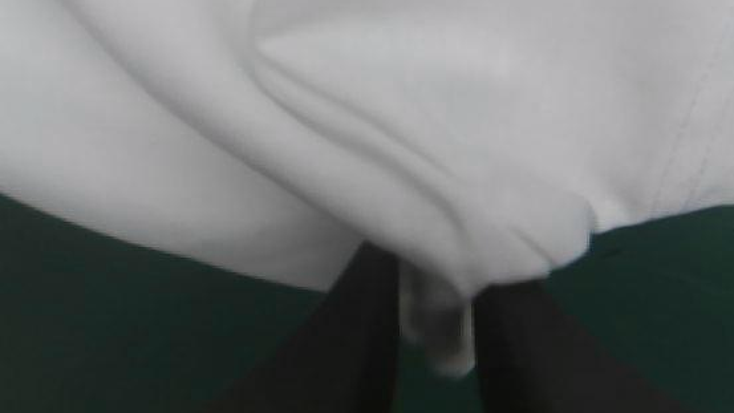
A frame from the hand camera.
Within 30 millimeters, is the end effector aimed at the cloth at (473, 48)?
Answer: No
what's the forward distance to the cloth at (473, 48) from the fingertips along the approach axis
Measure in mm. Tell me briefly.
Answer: Estimated 8 millimeters.
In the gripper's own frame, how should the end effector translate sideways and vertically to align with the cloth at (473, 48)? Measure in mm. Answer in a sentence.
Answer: The gripper should go 7 millimeters to the right and 44 millimeters up.
